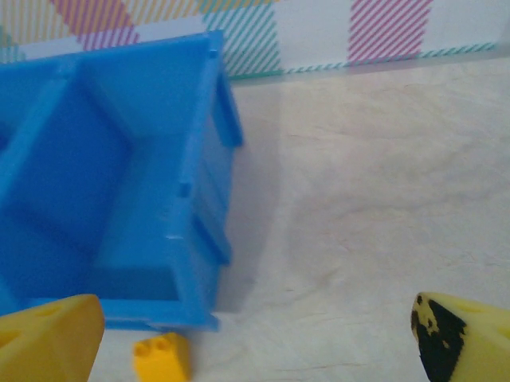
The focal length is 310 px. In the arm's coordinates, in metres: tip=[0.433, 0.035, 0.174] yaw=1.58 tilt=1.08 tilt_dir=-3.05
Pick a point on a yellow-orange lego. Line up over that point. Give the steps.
Yellow-orange lego: at (162, 356)
Where the gripper would land: (291, 369)
Error right in the image: about -0.089 m
Error up in the image: about 0.008 m
Image right, in the arm's axes = (cos(yaw), sin(yaw)) = (cos(1.58), sin(1.58)) = (-0.009, 1.000)
Image up, in the arm's axes = (-sin(yaw), cos(yaw)) = (-1.000, -0.009)
Move = error right * image right + error up * image up = -0.089 * (-0.009, 1.000) + 0.008 * (-1.000, -0.009) = (-0.007, -0.089) m
Goal = tip + move = (0.433, 0.035) + (-0.007, -0.089) = (0.426, -0.054) m
Length of the move = sqrt((-0.007)^2 + (-0.089)^2) = 0.089 m
Lined up already (within 0.02 m)? 0.089 >= 0.02, so no
